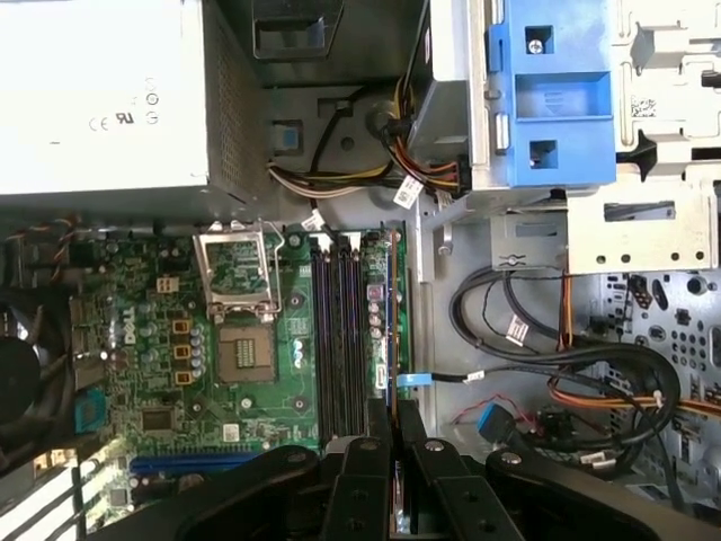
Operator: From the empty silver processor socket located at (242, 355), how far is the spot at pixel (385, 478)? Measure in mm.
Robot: 243
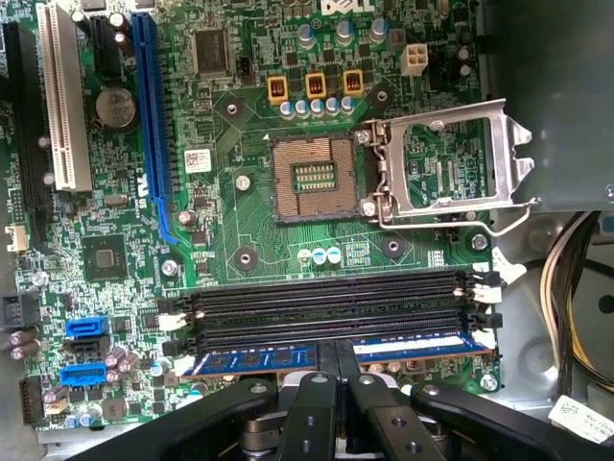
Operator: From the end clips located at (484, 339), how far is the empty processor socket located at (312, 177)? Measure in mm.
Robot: 111
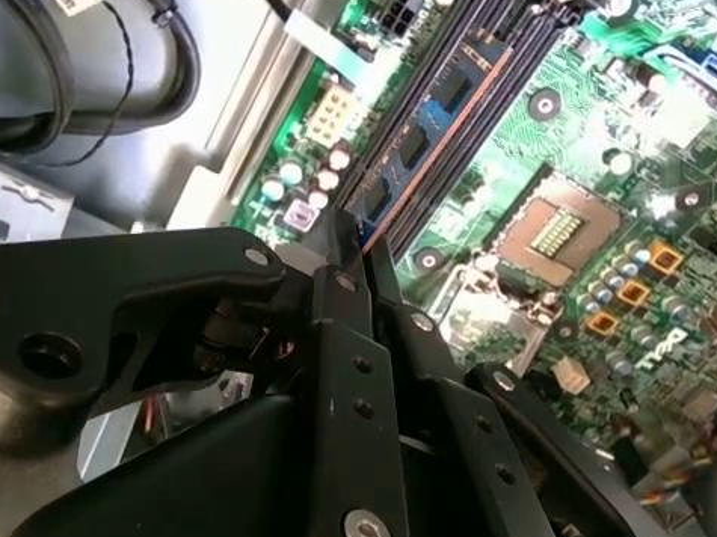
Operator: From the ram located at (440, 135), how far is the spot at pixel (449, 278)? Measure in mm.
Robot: 113
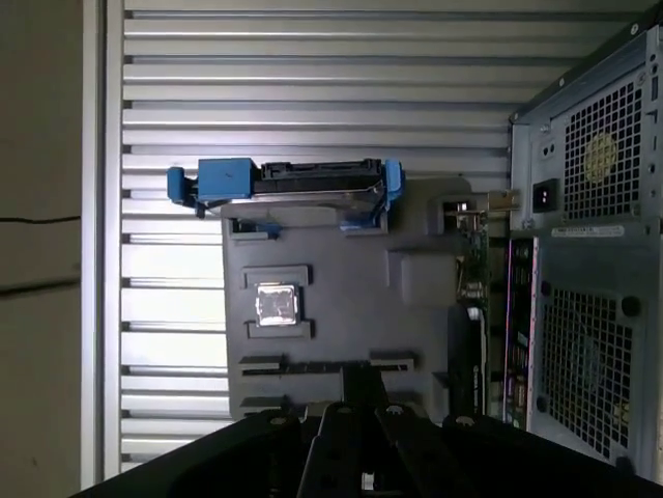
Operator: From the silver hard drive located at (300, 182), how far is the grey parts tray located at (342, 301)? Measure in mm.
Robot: 168
